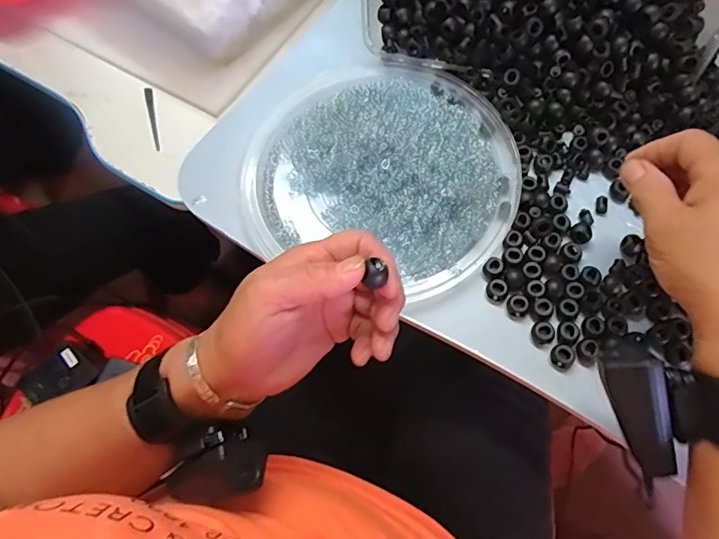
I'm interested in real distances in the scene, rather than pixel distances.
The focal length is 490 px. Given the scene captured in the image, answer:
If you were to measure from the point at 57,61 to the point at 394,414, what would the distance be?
61.6cm

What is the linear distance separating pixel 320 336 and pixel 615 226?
262 millimetres

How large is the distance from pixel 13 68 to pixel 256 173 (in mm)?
437

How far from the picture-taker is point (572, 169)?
1.337ft

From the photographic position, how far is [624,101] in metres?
0.409

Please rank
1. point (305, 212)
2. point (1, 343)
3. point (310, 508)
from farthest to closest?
1. point (1, 343)
2. point (305, 212)
3. point (310, 508)

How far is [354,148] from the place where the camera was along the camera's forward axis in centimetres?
41.3

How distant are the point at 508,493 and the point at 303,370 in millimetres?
248

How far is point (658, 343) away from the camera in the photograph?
0.345 meters

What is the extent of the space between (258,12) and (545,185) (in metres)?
0.404

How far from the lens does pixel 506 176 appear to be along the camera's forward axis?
41.6cm

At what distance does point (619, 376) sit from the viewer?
260 mm

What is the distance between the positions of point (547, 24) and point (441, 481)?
0.423 meters

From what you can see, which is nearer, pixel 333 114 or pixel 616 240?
pixel 616 240

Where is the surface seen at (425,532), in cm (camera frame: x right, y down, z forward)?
(5.2, 19.8, 36.7)

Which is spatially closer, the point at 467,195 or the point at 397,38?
the point at 467,195

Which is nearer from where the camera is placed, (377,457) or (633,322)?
(633,322)

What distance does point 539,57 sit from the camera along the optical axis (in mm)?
418

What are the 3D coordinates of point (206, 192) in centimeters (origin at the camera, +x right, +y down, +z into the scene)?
(-13.3, -6.8, 45.3)

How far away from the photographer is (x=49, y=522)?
24.6 cm

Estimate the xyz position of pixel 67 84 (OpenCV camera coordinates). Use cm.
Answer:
(-35.8, -23.1, 65.4)

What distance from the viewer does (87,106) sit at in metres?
0.632

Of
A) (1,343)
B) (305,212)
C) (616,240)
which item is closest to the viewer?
(616,240)
